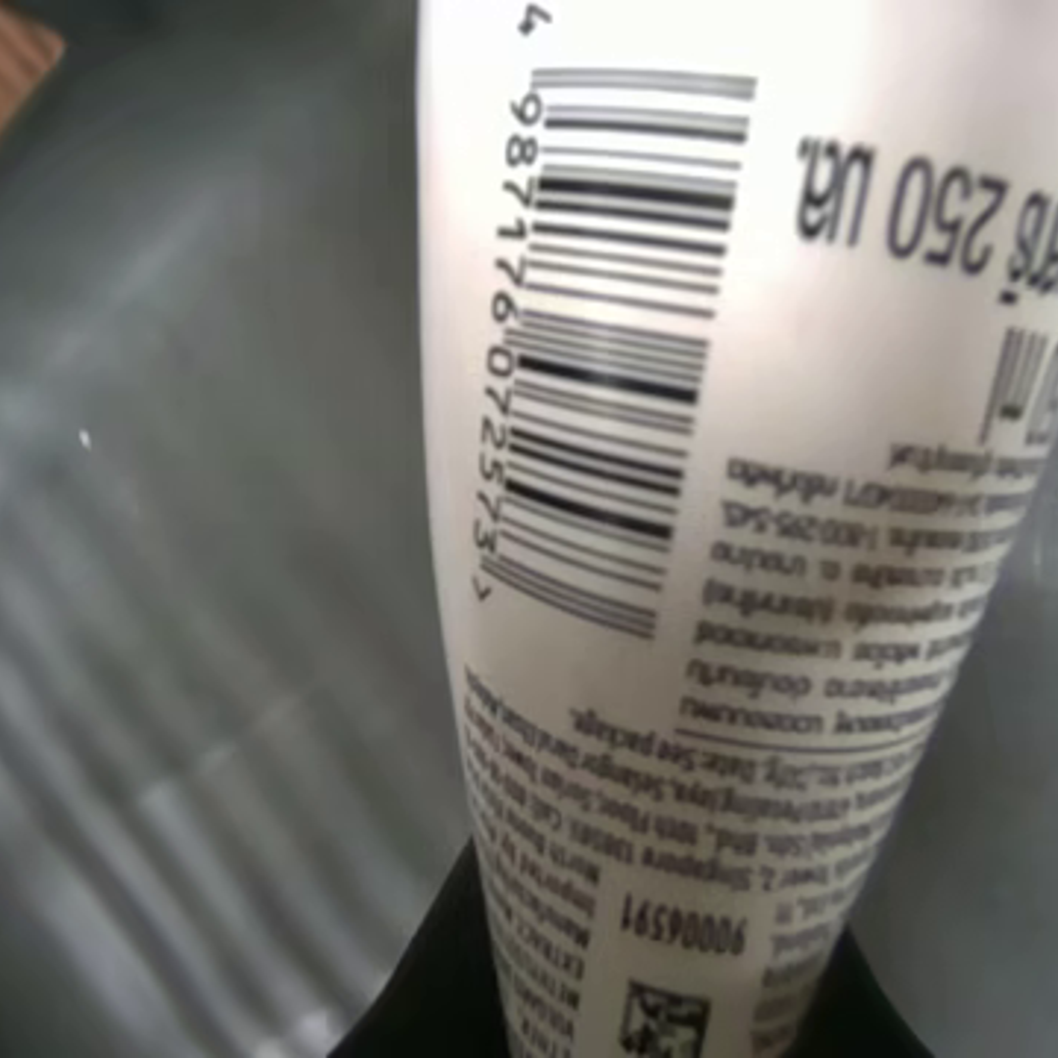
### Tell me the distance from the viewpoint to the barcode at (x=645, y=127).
5.4 centimetres

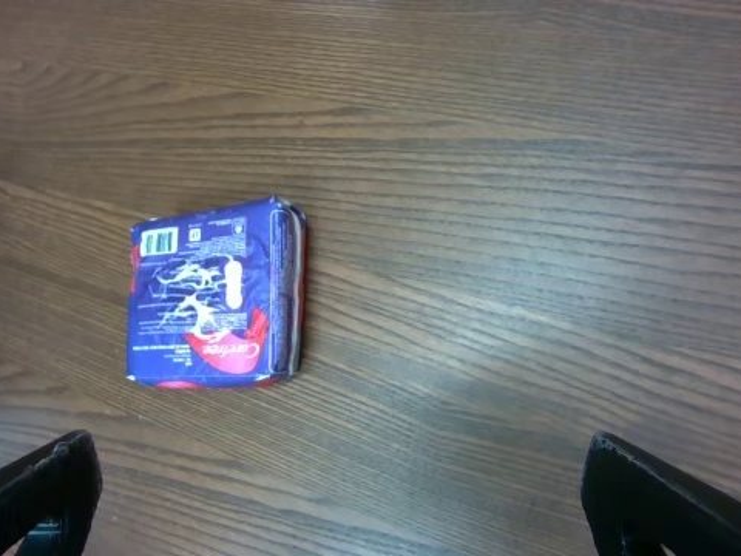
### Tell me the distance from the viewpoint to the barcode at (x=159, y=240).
36.0 centimetres

